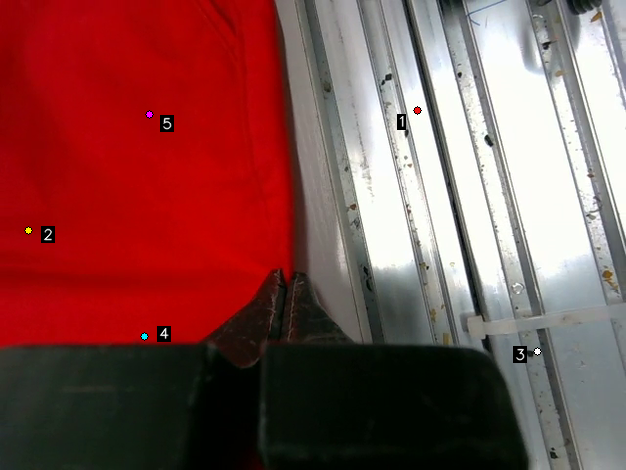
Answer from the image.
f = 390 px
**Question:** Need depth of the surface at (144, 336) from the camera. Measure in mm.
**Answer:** 171 millimeters

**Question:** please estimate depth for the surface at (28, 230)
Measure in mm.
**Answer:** 195 millimeters

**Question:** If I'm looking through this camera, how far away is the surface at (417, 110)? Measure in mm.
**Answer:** 155 millimeters

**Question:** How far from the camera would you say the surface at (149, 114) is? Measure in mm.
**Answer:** 186 millimeters

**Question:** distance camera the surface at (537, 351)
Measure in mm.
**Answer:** 140 millimeters

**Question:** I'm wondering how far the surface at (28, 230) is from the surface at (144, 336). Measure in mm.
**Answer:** 88 millimeters

